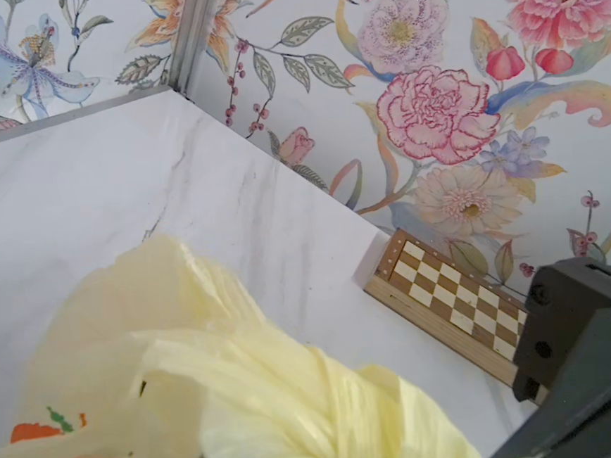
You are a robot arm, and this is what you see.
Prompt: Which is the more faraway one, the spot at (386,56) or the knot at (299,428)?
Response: spot at (386,56)

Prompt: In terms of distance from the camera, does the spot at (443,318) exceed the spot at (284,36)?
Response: no

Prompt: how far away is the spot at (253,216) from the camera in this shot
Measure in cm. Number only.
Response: 62.2

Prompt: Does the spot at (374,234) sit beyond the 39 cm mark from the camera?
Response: yes

